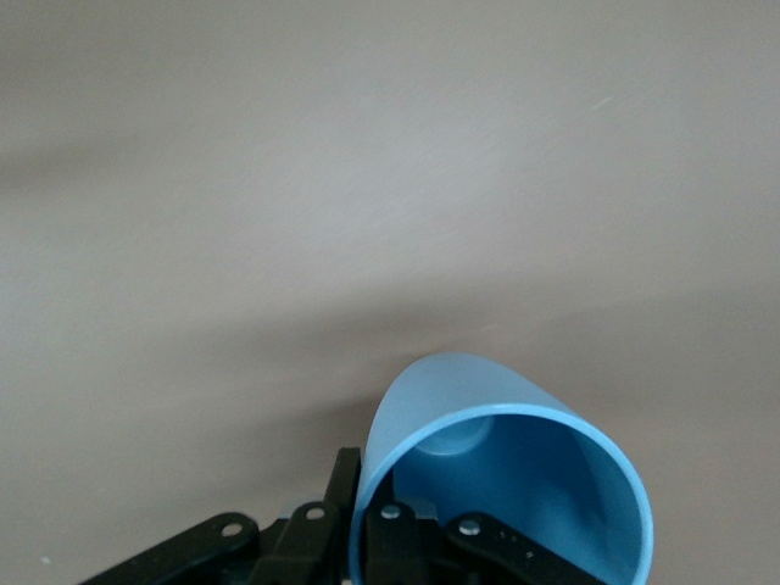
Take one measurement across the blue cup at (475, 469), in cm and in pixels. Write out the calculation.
Actual size ≈ 7.1 cm
Endpoints: (363, 469), (633, 469)
Size in pixels = 633 − 363 = 270 px
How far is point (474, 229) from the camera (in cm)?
27.8
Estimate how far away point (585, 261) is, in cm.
28.2
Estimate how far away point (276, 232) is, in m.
0.276
